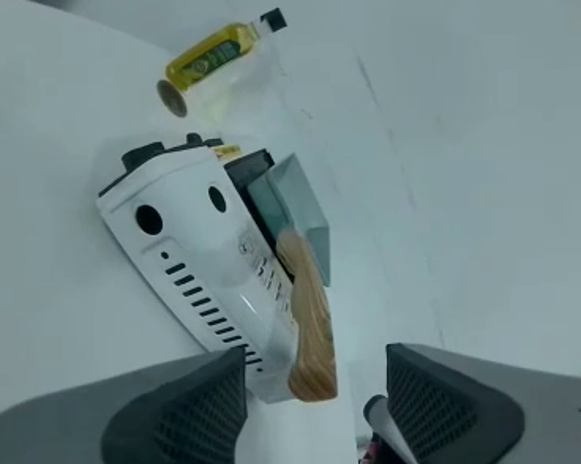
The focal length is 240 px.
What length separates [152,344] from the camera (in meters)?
0.172

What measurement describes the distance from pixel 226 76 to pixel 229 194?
339 mm

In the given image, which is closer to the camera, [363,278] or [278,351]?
[278,351]

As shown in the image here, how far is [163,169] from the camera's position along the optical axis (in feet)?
0.500

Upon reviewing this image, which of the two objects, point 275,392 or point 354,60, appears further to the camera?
point 354,60

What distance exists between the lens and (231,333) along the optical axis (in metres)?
0.198

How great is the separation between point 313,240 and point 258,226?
0.158 m

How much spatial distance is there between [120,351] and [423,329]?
0.717m

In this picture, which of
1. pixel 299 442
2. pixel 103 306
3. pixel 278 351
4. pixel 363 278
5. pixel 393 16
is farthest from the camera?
pixel 363 278

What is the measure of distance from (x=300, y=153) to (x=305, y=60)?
179mm

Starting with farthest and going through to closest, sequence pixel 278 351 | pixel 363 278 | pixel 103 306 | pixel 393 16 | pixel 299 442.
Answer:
pixel 363 278, pixel 393 16, pixel 299 442, pixel 278 351, pixel 103 306

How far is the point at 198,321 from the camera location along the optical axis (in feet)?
0.639

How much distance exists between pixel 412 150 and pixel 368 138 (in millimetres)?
95

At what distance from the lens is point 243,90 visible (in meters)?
0.421

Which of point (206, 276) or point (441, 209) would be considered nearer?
point (206, 276)

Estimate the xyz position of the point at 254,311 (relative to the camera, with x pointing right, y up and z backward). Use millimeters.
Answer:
(-30, -67, -194)

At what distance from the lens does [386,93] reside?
393mm

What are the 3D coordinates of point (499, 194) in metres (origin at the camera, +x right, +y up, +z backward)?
(0.483, 0.089, -0.431)

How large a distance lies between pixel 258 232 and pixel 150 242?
10.5 centimetres

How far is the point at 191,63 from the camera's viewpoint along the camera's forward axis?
32.8 centimetres

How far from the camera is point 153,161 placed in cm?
15.0

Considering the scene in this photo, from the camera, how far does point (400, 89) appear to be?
0.385 meters

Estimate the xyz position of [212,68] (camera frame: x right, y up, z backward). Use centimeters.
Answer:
(-13.2, 26.5, -34.0)
